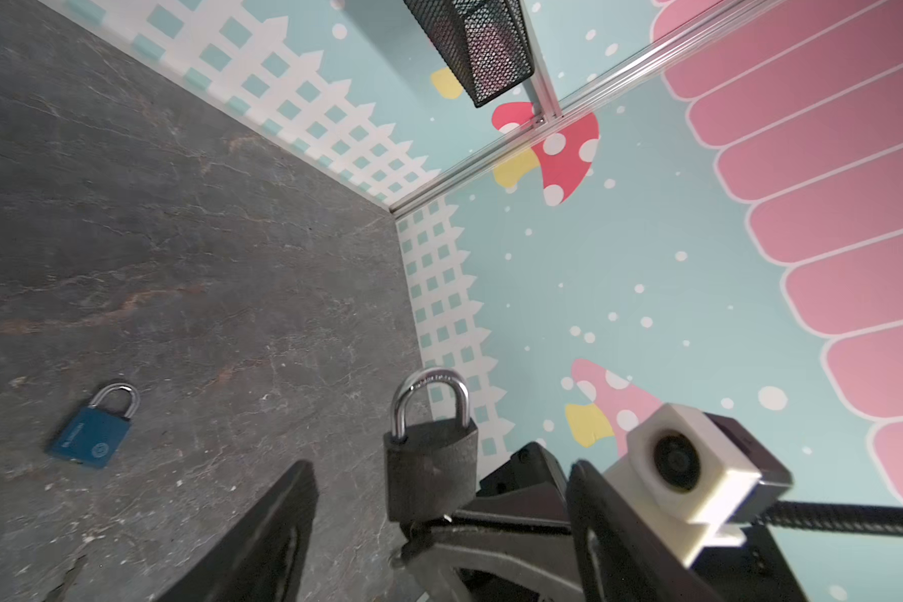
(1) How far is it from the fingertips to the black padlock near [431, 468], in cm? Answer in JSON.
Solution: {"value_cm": 1.5}
